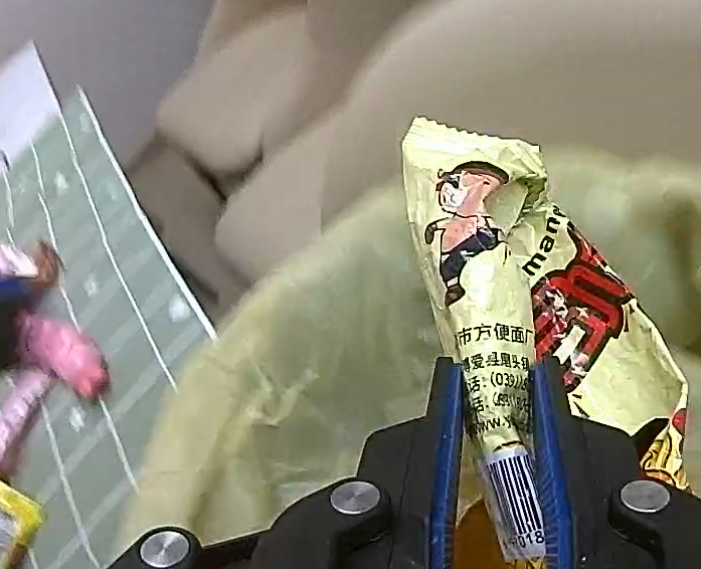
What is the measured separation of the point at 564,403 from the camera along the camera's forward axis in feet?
0.324

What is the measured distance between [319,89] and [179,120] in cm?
42.8

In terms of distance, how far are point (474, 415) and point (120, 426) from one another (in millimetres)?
272

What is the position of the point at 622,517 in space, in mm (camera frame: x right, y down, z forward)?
(33, 31, 71)

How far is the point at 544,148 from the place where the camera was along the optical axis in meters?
0.204

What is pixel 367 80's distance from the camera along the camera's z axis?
243 millimetres

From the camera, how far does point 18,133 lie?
0.756 m

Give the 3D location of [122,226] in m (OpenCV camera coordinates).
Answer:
(-0.173, -0.039, 0.446)

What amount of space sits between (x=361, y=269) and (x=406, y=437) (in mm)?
114

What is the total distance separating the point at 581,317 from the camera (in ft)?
0.421

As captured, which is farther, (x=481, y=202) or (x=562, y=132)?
(x=562, y=132)

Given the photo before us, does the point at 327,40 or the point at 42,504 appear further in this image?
the point at 327,40

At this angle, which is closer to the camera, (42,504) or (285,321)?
(285,321)

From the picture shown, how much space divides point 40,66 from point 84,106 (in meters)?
0.388

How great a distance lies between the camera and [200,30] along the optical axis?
209.4 centimetres

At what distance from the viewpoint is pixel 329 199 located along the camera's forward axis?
27.7cm

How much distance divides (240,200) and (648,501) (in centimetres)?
97.3

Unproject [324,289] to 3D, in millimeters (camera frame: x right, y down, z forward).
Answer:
(-9, 2, 204)

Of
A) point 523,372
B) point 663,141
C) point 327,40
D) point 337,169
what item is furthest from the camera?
point 327,40

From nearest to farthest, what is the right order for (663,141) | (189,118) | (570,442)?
(570,442) < (663,141) < (189,118)

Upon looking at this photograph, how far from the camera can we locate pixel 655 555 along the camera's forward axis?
0.066 meters

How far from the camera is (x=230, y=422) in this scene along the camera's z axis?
0.187m

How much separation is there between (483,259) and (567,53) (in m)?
0.101
